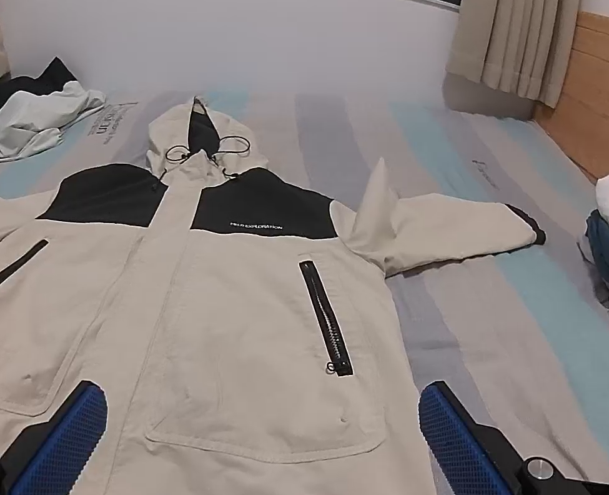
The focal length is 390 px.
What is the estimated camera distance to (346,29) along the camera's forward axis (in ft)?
3.666

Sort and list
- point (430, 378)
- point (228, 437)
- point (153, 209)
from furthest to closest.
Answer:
point (153, 209) → point (430, 378) → point (228, 437)

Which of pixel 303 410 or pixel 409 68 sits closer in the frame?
pixel 303 410

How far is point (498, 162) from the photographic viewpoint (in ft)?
3.254

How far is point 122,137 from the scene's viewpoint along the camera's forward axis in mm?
866

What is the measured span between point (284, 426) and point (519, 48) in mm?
1386

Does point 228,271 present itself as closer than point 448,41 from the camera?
Yes

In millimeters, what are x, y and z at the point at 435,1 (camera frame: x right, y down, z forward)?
(468, -853, 1080)

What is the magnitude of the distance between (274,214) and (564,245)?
0.586m

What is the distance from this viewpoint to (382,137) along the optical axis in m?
0.989

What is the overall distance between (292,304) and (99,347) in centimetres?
21.2

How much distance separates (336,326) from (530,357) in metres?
0.253

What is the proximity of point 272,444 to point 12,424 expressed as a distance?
235 millimetres

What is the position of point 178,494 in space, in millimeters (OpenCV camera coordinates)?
(-91, 185, 235)

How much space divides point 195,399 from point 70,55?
1253mm

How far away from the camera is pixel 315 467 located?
26.6cm

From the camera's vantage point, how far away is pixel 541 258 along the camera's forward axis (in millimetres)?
599

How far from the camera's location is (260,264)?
479mm

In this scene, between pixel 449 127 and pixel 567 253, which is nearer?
pixel 567 253

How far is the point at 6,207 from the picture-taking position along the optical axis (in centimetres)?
52.4

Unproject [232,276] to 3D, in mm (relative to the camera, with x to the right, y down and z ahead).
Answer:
(-85, 34, 451)

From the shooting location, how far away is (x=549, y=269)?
1.879 ft

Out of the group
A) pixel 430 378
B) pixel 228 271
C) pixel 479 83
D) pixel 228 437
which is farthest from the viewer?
pixel 479 83
